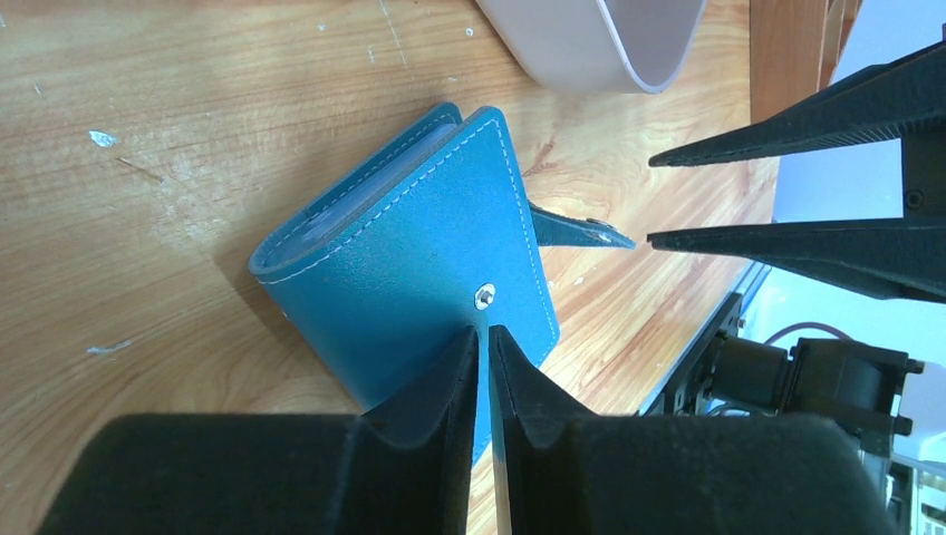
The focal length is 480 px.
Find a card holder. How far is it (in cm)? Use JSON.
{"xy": [402, 262], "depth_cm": 11.8}
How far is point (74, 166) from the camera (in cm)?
8.4
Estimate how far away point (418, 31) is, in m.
0.135
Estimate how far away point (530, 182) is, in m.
0.191
